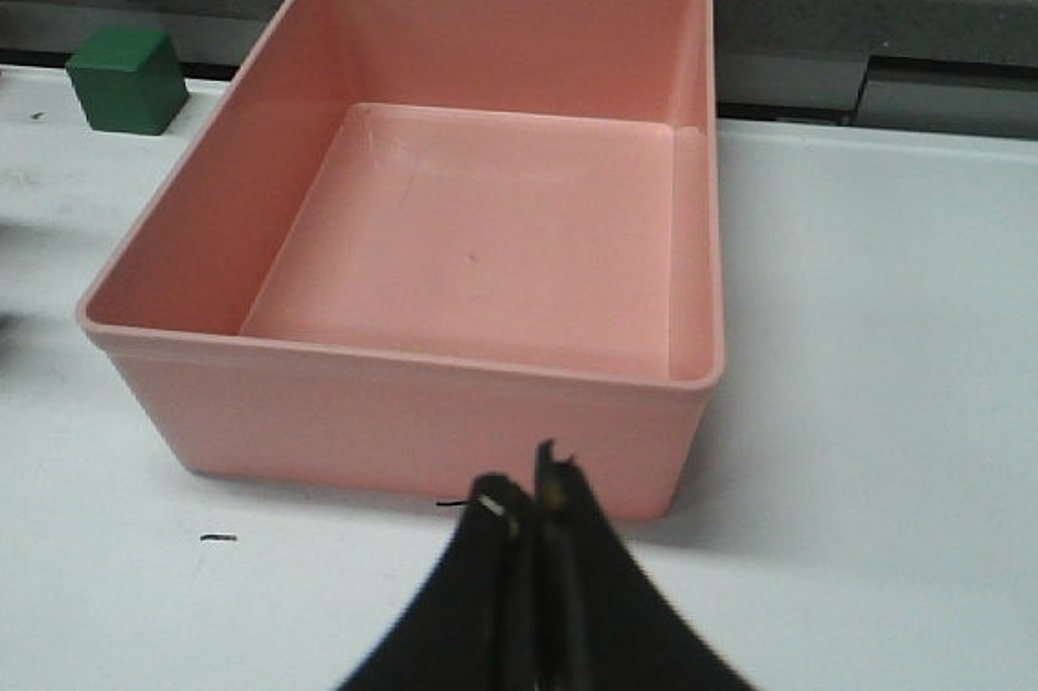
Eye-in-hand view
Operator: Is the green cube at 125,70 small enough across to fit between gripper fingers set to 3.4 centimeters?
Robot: no
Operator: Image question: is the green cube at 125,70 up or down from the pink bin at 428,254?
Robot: up
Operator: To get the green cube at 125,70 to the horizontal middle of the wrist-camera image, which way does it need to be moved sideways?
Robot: right
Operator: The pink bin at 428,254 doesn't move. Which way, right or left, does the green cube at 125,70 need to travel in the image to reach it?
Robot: right
